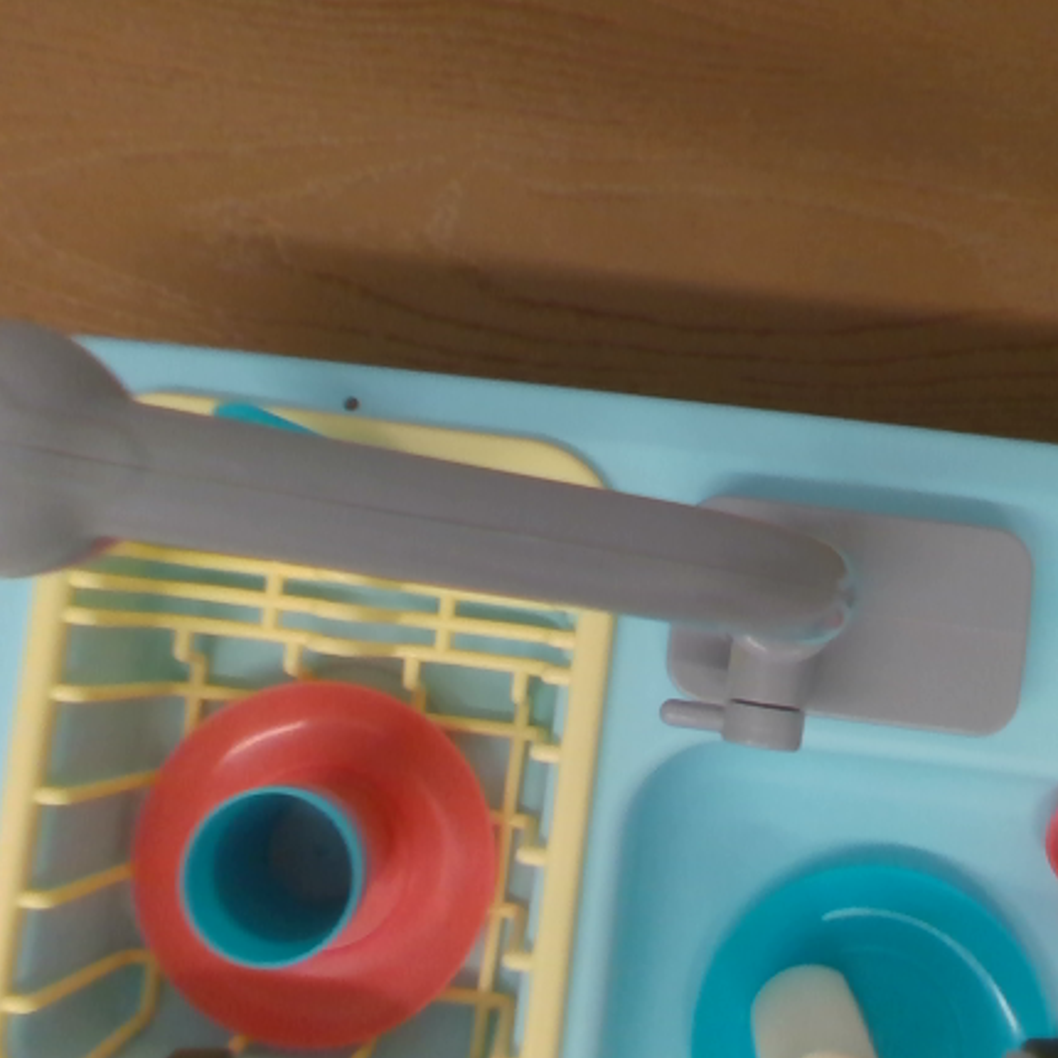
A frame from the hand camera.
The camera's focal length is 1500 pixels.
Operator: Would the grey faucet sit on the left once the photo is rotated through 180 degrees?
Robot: no
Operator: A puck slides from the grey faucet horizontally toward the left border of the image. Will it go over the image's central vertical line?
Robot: no
